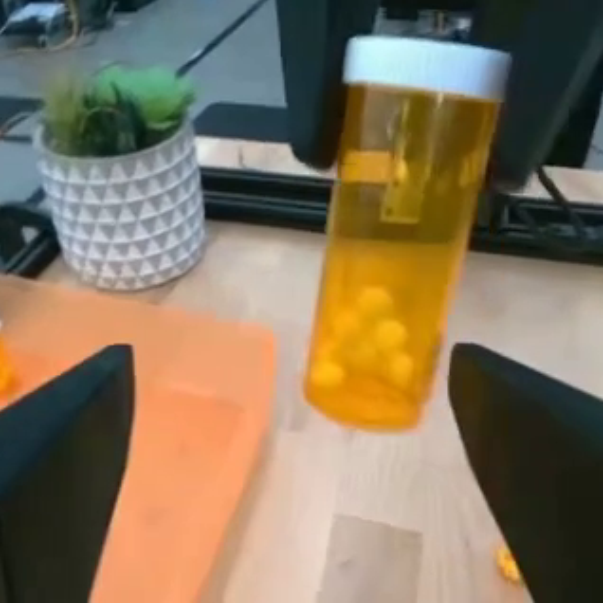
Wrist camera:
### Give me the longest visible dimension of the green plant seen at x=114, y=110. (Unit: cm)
11.2 cm

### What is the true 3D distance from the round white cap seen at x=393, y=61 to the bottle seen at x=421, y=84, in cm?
0.5 cm

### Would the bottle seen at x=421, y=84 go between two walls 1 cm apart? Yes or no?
No

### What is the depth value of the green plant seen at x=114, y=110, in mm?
452 mm

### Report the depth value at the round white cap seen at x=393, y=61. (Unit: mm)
88 mm

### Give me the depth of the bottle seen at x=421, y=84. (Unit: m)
0.087 m

